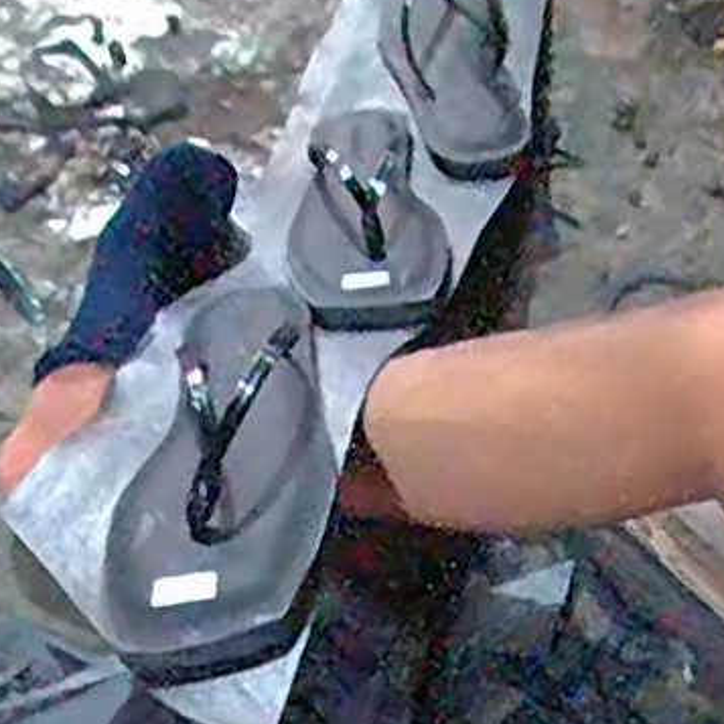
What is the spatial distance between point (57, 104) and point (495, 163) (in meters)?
0.346

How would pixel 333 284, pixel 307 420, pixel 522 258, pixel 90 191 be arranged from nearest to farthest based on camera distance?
pixel 307 420 → pixel 333 284 → pixel 522 258 → pixel 90 191

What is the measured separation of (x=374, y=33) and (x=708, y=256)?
30.4 centimetres

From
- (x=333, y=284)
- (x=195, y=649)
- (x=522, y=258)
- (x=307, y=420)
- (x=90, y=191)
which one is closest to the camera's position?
(x=195, y=649)

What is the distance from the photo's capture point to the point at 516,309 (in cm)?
72.2

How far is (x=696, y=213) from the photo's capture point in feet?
2.585

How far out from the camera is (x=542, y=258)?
2.448 ft

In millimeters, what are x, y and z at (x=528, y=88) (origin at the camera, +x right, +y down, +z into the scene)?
(118, -193, 825)

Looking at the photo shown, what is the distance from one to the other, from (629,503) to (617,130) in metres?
0.403

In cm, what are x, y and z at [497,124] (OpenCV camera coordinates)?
(9.1, -15.9, 78.4)

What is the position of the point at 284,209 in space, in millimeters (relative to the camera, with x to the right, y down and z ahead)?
(-47, -93, 718)

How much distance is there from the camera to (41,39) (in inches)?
36.11

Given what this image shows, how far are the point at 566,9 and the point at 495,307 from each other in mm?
325

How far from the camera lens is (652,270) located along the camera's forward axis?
0.753 metres

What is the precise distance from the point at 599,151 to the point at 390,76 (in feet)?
0.519

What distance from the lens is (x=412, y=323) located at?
23.43 inches

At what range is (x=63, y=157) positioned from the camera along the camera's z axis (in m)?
0.849

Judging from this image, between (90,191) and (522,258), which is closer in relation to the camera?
(522,258)

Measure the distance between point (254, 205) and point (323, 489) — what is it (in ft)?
1.038

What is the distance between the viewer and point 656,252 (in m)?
0.764

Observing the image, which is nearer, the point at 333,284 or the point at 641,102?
the point at 333,284

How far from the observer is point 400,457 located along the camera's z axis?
0.528m
